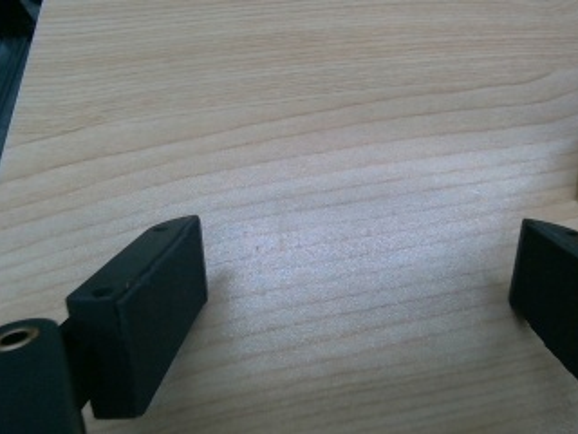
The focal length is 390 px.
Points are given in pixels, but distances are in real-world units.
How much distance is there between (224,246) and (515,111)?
105 millimetres

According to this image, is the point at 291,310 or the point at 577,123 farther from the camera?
the point at 577,123

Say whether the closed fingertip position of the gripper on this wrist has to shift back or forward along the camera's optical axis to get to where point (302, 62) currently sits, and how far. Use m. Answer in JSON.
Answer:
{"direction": "forward", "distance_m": 0.030}

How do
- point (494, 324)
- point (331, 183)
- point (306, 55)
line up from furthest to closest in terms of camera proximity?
point (306, 55)
point (331, 183)
point (494, 324)

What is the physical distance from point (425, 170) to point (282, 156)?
4.4 centimetres

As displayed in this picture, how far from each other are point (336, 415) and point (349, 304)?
0.03m

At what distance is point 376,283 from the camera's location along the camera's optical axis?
10.2 centimetres

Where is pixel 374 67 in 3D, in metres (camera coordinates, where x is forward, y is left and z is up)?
(0.140, -0.031, 0.054)

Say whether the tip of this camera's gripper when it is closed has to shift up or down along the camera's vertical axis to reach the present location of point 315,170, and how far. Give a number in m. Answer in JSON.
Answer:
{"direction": "up", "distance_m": 0.022}

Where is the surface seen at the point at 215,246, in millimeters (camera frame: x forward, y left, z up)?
(110, 20, -8)

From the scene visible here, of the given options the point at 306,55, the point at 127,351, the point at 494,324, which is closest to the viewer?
the point at 127,351

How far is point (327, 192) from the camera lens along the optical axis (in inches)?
4.56

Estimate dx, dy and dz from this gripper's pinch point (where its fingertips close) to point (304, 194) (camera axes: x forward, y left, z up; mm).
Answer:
(4, 14, 14)

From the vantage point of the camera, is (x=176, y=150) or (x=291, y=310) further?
(x=176, y=150)

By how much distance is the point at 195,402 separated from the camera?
92 mm

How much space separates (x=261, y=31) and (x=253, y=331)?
4.46 inches

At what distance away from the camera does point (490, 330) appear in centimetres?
9.4

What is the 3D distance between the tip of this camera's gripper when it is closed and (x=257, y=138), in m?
0.05

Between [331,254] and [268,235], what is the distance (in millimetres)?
18

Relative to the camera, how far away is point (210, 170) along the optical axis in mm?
122

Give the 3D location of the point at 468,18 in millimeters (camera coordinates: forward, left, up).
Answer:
(150, -72, 79)

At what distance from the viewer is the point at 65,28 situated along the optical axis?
0.16 metres

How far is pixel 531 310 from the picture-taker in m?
0.08

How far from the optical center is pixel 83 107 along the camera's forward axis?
0.450 feet

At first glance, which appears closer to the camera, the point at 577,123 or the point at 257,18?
the point at 577,123

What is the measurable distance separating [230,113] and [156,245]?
0.07m

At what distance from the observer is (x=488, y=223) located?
0.352 feet
